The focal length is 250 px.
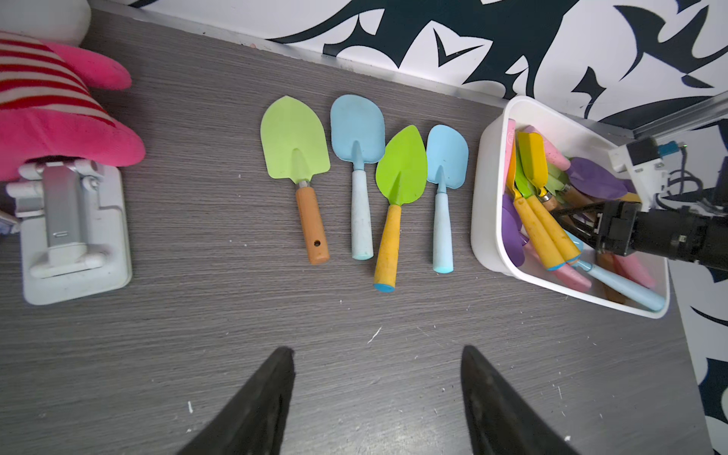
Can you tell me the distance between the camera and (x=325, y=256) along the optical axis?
10.63 inches

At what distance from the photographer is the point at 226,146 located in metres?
0.287

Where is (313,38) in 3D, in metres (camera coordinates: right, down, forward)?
(-0.080, -0.235, 0.352)

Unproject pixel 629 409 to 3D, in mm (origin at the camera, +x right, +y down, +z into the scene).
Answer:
(433, 300, 425)

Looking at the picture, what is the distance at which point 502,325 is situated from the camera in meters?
0.369

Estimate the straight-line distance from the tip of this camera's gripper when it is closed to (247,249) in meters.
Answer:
0.226

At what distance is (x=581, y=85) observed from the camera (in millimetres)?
475

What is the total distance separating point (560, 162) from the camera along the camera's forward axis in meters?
0.413

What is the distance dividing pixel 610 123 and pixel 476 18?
50.8cm

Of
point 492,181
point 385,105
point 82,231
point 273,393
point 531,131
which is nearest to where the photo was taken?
point 273,393

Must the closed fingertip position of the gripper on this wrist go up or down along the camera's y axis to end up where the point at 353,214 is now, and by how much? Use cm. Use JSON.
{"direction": "up", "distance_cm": 5.6}

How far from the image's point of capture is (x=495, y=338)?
362 mm

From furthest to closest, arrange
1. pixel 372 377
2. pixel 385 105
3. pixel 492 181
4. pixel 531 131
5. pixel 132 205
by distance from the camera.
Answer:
1. pixel 531 131
2. pixel 385 105
3. pixel 492 181
4. pixel 372 377
5. pixel 132 205

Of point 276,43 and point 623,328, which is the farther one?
point 623,328

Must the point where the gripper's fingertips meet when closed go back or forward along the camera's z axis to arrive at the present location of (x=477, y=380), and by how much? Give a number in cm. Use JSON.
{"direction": "back", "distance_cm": 1.7}

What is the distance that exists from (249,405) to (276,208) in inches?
9.67

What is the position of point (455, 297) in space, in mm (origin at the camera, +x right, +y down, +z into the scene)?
(117, 102, 352)

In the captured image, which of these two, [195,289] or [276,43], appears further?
[276,43]

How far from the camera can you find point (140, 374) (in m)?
0.227

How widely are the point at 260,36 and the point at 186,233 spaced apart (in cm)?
26.2

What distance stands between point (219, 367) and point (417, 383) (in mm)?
221

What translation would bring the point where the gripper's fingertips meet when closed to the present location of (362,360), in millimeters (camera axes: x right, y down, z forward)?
(-10, 104, 200)

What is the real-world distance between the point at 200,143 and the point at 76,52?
0.103 m

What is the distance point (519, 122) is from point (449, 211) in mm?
182

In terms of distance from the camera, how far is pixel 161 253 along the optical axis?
0.249 metres

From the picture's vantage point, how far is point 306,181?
0.300m

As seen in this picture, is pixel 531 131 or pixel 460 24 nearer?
pixel 460 24
